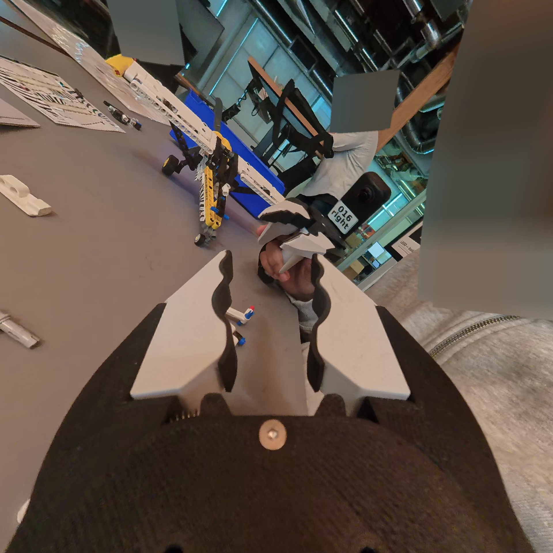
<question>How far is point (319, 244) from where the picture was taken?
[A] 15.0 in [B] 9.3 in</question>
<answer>[B] 9.3 in</answer>
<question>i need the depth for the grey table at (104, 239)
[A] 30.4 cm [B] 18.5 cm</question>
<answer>[B] 18.5 cm</answer>
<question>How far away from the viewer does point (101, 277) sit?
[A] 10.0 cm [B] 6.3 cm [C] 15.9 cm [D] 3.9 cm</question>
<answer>[C] 15.9 cm</answer>
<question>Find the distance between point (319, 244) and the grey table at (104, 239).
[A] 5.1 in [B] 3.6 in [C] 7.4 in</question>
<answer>[C] 7.4 in</answer>
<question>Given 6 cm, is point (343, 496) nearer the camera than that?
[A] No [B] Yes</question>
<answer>[B] Yes</answer>
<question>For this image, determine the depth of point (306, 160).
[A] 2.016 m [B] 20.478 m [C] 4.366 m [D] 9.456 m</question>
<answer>[A] 2.016 m</answer>
